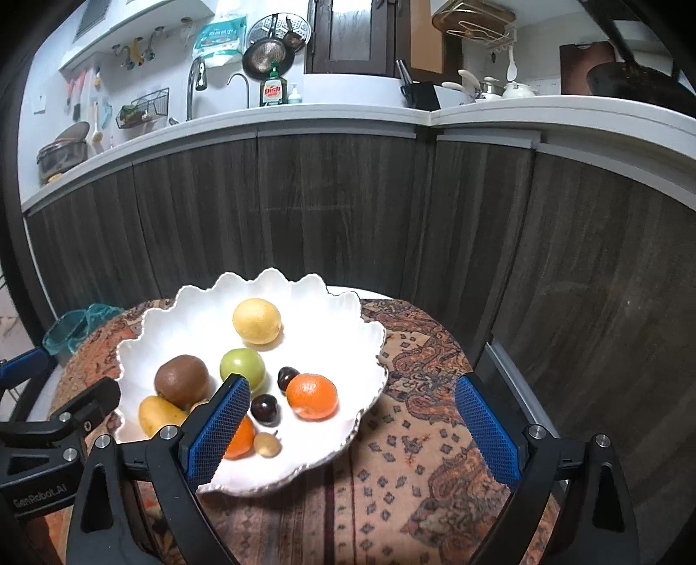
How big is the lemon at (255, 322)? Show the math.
Real size: about 5.1 cm
Opposite edges: (246, 340), (268, 301)
Size in pixels = sqrt((268 - 246)^2 + (340 - 301)^2) = 45 px
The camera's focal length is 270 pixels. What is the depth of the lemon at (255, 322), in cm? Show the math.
Depth = focal length * real size / size in pixels = 270 * 5.1 / 45 = 30.6 cm
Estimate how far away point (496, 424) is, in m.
0.070
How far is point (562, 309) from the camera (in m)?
0.256
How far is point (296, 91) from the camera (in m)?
0.843
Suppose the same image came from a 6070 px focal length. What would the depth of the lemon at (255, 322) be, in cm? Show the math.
Depth = focal length * real size / size in pixels = 6070 * 5.1 / 45 = 687.9 cm
